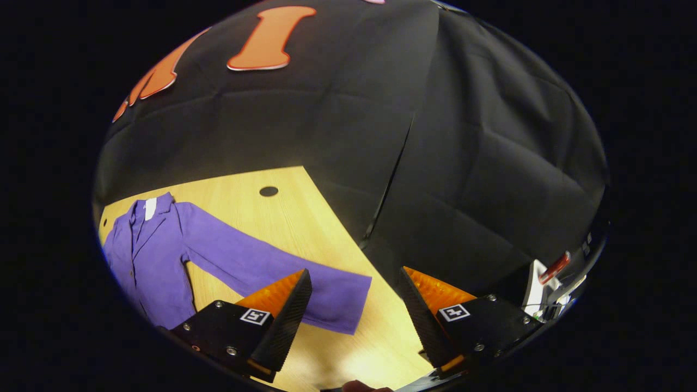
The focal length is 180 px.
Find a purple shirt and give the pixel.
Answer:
[158, 256]

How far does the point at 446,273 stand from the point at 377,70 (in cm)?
94.2

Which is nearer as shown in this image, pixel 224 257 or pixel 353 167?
pixel 224 257

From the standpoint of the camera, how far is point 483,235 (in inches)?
19.57

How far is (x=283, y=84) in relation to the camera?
0.348 metres

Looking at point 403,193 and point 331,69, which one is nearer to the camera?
point 331,69

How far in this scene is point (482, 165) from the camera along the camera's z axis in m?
0.440

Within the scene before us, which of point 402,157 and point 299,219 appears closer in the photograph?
point 299,219

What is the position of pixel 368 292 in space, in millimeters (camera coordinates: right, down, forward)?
(32, 180, 266)

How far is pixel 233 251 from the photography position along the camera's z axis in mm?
272

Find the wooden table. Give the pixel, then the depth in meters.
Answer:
(305, 218), 0.411 meters

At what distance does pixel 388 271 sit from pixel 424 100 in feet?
3.265

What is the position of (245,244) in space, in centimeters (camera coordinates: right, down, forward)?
(-20.6, 9.8, 29.5)

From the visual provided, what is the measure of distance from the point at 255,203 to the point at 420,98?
651 millimetres

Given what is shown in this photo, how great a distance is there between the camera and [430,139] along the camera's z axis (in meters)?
0.537

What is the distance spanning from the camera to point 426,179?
0.613 metres

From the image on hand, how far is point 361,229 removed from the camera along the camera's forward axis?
0.999m

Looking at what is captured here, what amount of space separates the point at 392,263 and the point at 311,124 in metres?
0.864

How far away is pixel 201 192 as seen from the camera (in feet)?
1.320
